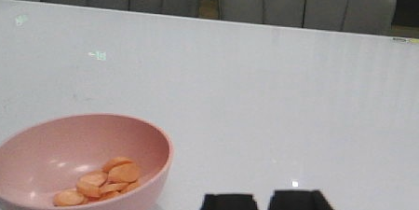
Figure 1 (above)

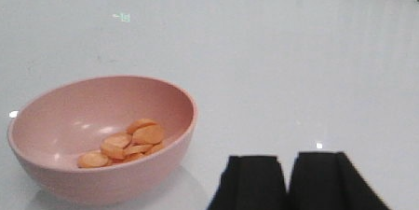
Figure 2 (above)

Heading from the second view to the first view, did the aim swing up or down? up
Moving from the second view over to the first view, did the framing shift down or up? up
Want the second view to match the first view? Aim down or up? up
